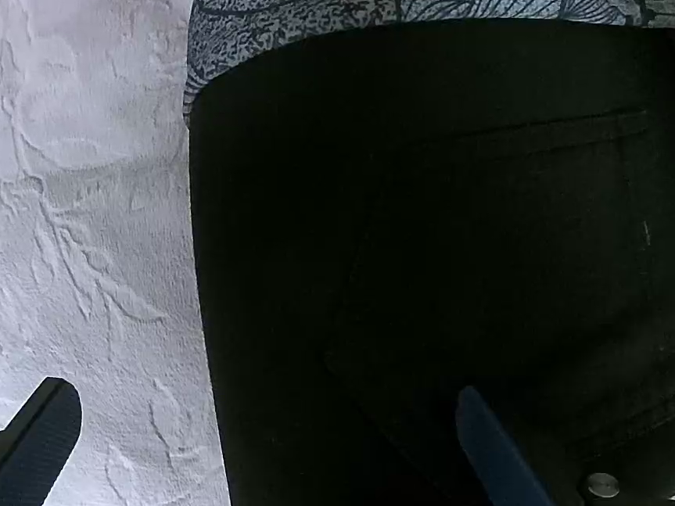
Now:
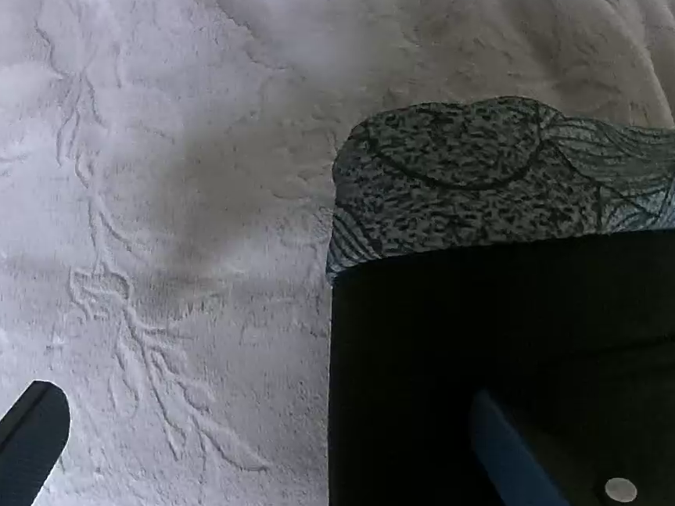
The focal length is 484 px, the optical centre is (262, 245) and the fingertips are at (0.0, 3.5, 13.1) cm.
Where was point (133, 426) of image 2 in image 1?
[51, 298]
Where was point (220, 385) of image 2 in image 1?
[115, 248]
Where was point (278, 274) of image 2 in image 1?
[155, 150]
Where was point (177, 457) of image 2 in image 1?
[86, 319]
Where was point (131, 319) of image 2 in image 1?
[45, 207]
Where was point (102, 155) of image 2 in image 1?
[19, 92]
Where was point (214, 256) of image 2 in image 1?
[106, 147]
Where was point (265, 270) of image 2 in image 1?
[145, 149]
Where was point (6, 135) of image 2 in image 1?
out of view
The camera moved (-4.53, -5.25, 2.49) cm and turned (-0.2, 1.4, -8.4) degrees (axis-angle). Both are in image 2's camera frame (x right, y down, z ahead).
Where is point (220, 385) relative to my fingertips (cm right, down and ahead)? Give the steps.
Same point in image 1: (115, 248)
Lens distortion: small
Corrected for the turn = (115, 248) rotated by (0.2, -1.4, 8.4) degrees = (103, 224)
Parallax in y = 224 - 385 = -161 px
Pixels from centre = 224 - 245 = -21 px
Depth = (focal length * move down - pixels from centre * move ahead) / parallax = (484 * (-5.25) - (-21) * 2.49) / (-161) = (-2541 - (-52.29)) / (-161) = -2488.71 / (-161) = 15.5 cm
Right of the camera = (x - centre x) * depth / focal length = (220 - 262) * 15.5 / 484 = -1.3 cm
Down from the camera = (y - centre y) * depth / focal length = (385 - 245) * 15.5 / 484 = 4.5 cm
Offset = (right, down, depth) - fingertips = (-1.3, 4.5, 15.5) - (0.0, 3.5, 13.1) = (-1.3, 1.0, 2.4) cm
Between the fingers? no
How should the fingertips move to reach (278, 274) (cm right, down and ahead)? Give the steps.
Same point in image 1: (155, 150)
Lens distortion: small
Corrected for the turn = (155, 150) rotated by (0.2, -1.4, 8.4) degrees = (158, 132)
Parallax in y = 132 - 274 = -142 px
Pixels from centre = 132 - 245 = -113 px
Depth = (focal length * move down - pixels from centre * move ahead) / parallax = (484 * (-5.25) - (-113) * 2.49) / (-142) = (-2541 - (-281.37)) / (-142) = -2259.63 / (-142) = 15.9 cm
Right of the camera = (x - centre x) * depth / focal length = (278 - 262) * 15.9 / 484 = 0.5 cm
Down from the camera = (y - centre y) * depth / focal length = (274 - 245) * 15.9 / 484 = 1.0 cm
Offset = (right, down, depth) - fingertips = (0.5, 1.0, 15.9) - (0.0, 3.5, 13.1) = (0.5, -2.5, 2.8) cm
Between the fingers? no
